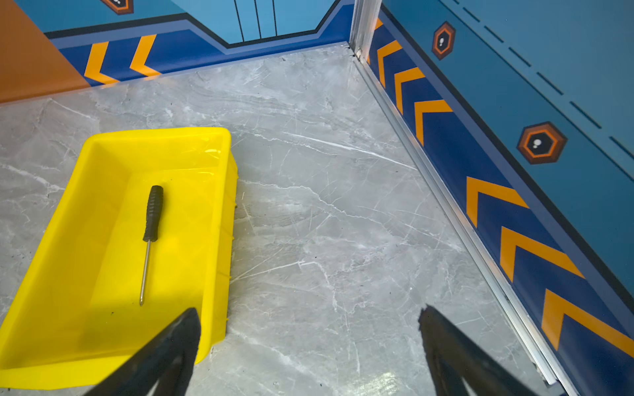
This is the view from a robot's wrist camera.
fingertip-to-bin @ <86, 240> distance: 307 mm
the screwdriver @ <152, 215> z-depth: 291 mm
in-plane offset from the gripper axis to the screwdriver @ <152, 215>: Left by 211 mm, down by 65 mm
